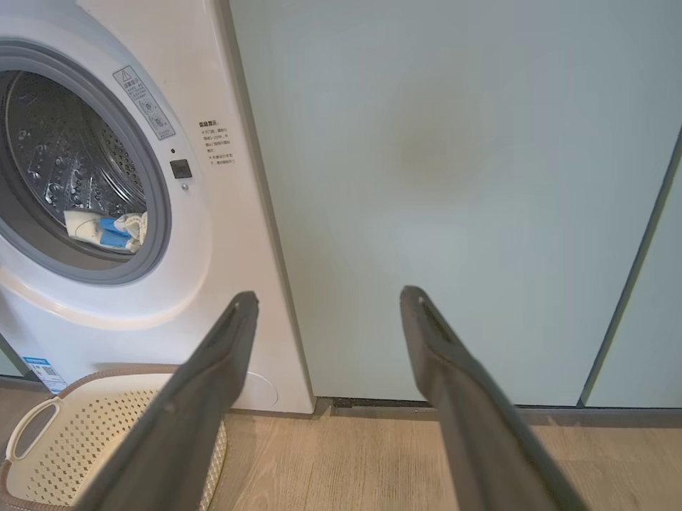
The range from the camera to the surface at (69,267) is 518 millimetres.
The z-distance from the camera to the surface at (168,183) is 416 millimetres.
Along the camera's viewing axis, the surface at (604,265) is 399 millimetres out.
